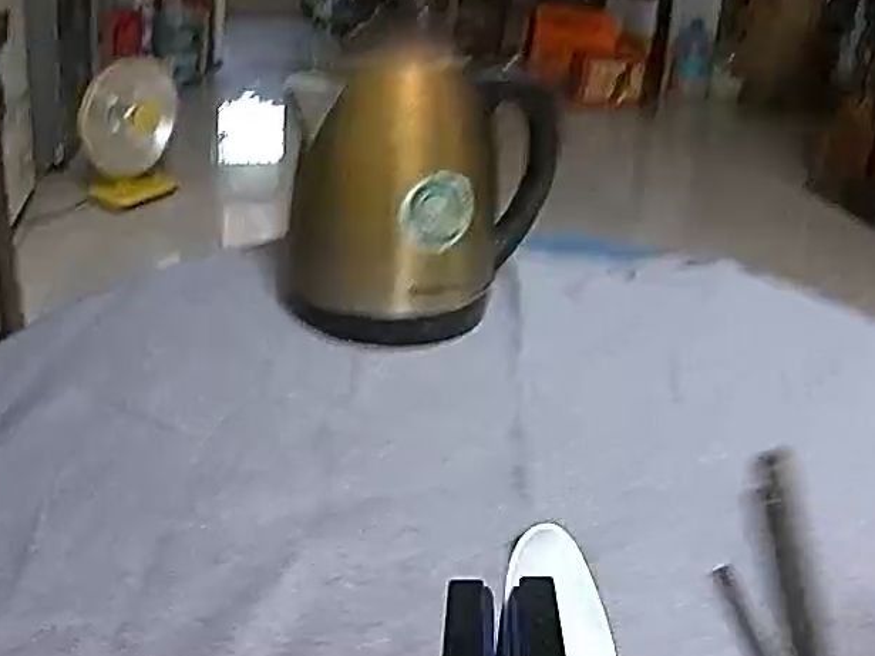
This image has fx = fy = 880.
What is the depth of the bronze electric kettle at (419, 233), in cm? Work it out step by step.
Physical size ≈ 21.8 cm
Edges: (413, 344), (430, 34)
Size in the image = √((430 - 413)² + (344 - 34)²) = 310 px
Depth = focal length · physical size / size in the image = 880 · 21.8 / 310 = 61.9 cm
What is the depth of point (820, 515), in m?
0.494
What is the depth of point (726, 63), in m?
4.751
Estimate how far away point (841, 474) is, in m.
0.534
